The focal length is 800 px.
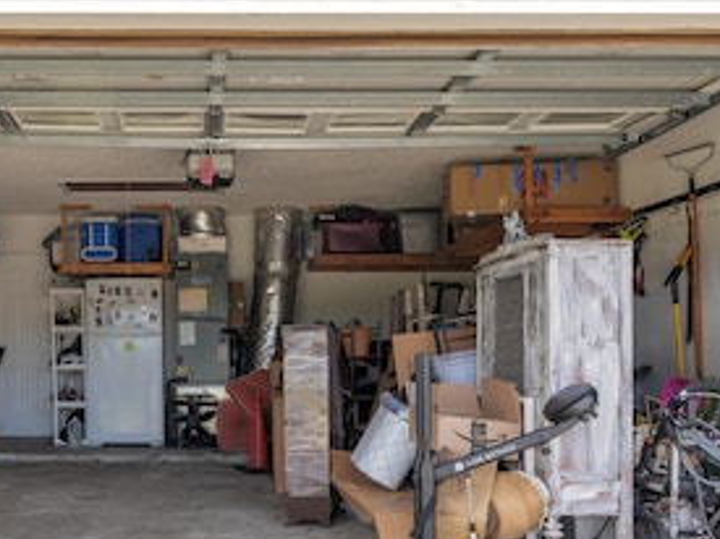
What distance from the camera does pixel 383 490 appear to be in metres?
4.94

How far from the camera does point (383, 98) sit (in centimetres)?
492

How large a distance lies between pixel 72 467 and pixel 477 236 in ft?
14.3

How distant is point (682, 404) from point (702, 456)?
29cm

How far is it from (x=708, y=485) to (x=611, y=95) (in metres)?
2.30

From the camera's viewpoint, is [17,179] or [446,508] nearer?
[446,508]

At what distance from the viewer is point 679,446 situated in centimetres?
434

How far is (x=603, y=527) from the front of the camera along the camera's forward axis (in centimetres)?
408

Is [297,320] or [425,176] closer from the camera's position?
[425,176]

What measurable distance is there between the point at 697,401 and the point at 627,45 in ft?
8.18

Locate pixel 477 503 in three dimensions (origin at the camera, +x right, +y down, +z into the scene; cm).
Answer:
(50, 104, 362)

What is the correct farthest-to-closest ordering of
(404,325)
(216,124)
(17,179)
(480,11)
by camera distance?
(404,325)
(17,179)
(216,124)
(480,11)

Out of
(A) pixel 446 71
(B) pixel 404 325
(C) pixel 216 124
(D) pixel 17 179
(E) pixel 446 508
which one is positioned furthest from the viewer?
(B) pixel 404 325

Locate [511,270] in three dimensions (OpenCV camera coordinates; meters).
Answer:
(0.75, 0.02, 4.36)

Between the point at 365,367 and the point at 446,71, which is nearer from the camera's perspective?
the point at 446,71

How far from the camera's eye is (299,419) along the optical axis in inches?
204

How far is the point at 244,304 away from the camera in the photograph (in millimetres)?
9407

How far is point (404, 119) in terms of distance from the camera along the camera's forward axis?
220 inches

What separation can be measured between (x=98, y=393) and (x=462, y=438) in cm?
560

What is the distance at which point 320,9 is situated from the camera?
284 centimetres

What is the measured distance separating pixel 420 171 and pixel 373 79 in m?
2.79

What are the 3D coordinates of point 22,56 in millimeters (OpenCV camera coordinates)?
(-1748, -1101, 4017)

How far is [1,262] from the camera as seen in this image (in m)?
9.04
